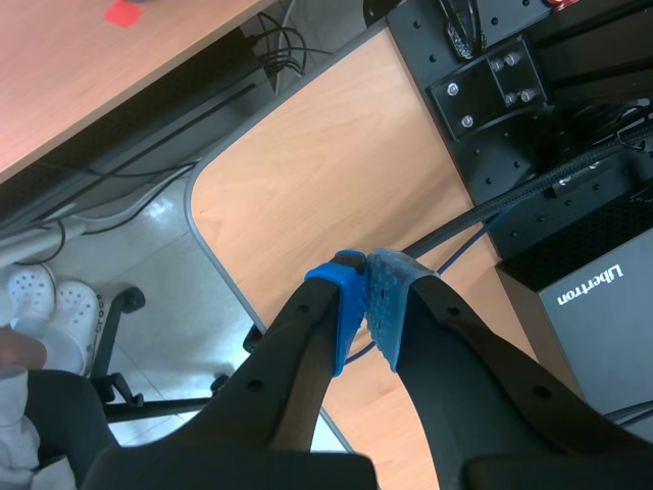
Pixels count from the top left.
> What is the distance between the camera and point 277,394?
Point 277,394 sits about 66 millimetres away.
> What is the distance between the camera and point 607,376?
Point 607,376 sits about 355 millimetres away.
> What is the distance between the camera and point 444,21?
Point 444,21 sits about 337 millimetres away.
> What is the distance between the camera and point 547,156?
Point 547,156 sits about 369 millimetres away.
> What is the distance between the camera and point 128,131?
Point 128,131 sits about 496 millimetres away.
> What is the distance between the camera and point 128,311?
Point 128,311 sits about 1123 millimetres away.
